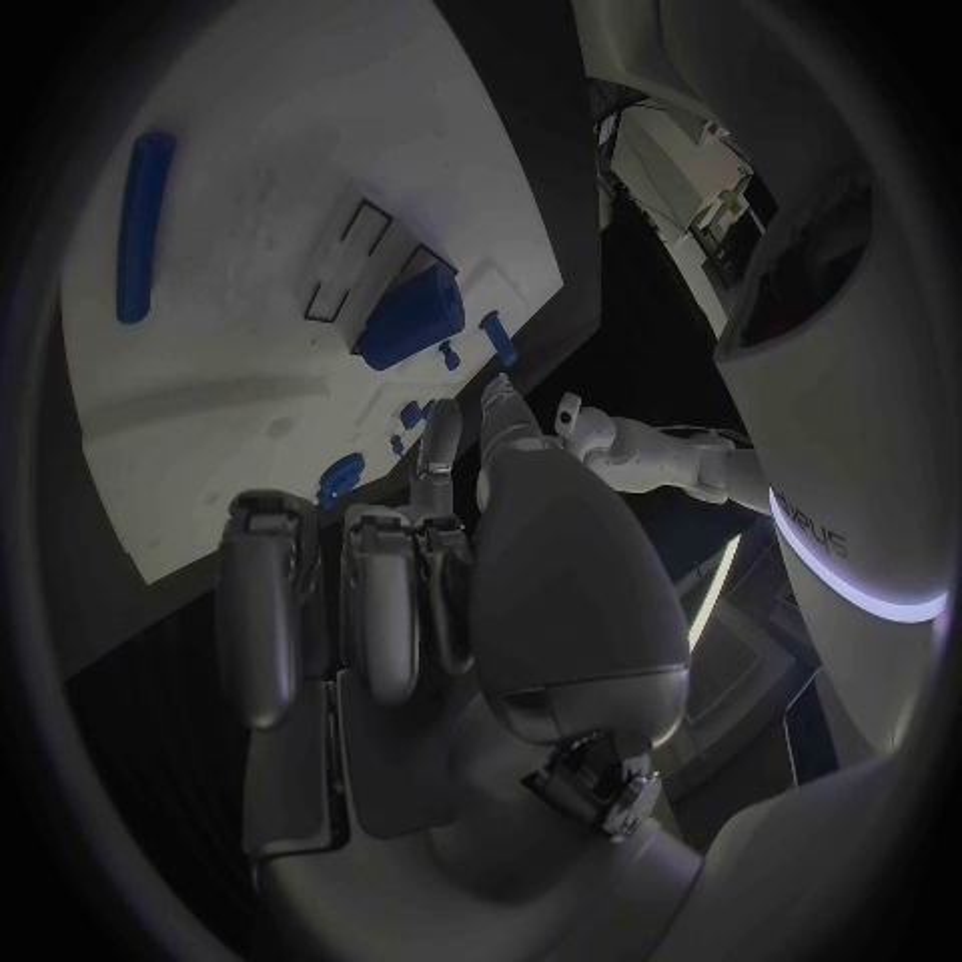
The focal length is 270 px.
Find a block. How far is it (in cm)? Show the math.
Position in the image: (411, 319)
Opposite edges: (393, 290), (426, 348)
Size in the image = √((426 - 393)² + (348 - 290)²) = 67 px
Physical size ≈ 3.2 cm
Depth = focal length · physical size / size in the image = 270 · 3.2 / 67 = 12.9 cm
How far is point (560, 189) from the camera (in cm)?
15.3
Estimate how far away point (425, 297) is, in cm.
12.5
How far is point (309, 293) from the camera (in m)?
0.110
